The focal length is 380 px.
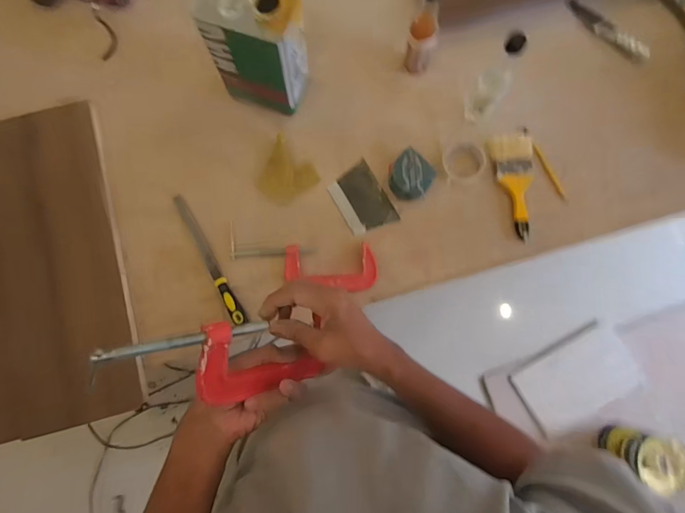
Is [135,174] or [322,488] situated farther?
[135,174]

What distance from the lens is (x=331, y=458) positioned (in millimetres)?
342

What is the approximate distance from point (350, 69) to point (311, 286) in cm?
63.3

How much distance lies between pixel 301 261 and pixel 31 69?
820 mm

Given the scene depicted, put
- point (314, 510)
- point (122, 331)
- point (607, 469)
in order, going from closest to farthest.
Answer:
point (314, 510)
point (607, 469)
point (122, 331)

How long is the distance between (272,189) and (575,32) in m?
0.677

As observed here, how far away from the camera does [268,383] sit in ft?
1.415

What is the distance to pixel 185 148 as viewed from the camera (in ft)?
2.529

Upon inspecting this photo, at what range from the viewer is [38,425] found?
682 millimetres

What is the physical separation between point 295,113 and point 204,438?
2.091ft

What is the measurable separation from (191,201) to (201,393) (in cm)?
48.6

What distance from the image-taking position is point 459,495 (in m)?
0.267

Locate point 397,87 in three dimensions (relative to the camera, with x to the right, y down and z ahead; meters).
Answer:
(0.122, -0.371, 0.839)

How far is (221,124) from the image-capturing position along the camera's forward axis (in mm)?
767

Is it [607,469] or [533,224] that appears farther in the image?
[533,224]

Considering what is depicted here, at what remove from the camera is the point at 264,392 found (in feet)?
1.412

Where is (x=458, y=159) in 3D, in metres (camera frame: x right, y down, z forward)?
(0.235, -0.196, 0.773)

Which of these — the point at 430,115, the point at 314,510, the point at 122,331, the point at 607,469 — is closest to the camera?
the point at 314,510

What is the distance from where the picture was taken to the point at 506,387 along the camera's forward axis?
1.400 m

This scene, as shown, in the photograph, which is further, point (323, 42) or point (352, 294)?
point (323, 42)

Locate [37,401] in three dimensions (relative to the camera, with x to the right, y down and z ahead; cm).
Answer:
(-55.3, 26.2, 69.5)

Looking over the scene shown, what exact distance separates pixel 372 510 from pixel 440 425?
0.620ft

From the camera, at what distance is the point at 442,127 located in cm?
78.9
